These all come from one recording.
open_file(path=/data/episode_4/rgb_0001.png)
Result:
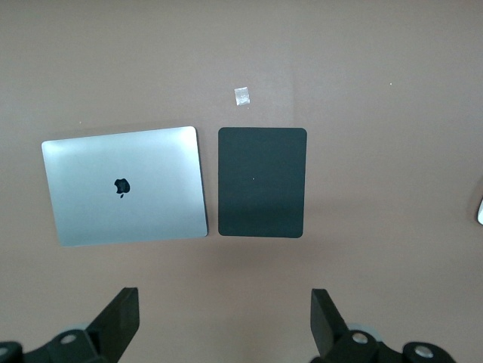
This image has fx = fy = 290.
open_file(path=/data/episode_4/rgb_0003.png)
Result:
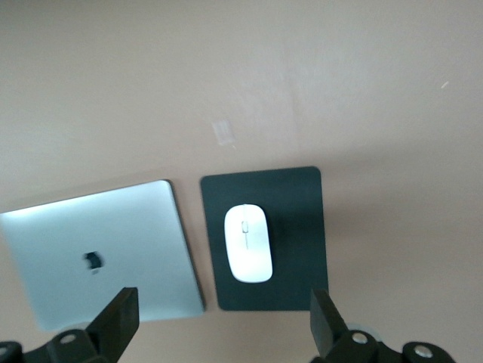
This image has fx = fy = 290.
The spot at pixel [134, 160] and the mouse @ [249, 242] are 200mm apart.
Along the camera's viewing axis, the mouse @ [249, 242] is 398mm out.
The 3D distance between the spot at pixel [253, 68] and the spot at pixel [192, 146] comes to 127mm.
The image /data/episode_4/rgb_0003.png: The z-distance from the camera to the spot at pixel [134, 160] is 416mm.
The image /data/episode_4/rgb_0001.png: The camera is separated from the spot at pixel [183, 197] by 560mm.
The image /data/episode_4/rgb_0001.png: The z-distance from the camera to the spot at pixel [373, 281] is 575mm.
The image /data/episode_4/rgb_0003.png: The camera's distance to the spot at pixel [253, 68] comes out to 363mm.
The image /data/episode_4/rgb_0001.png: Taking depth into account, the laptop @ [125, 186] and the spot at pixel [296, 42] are 415mm apart.
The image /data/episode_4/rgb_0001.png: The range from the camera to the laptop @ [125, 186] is 563mm.
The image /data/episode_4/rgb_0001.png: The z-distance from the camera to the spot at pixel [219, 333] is 611mm.
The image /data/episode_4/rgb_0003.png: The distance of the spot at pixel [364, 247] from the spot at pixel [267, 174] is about 161mm.
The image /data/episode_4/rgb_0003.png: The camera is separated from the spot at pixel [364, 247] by 388mm.
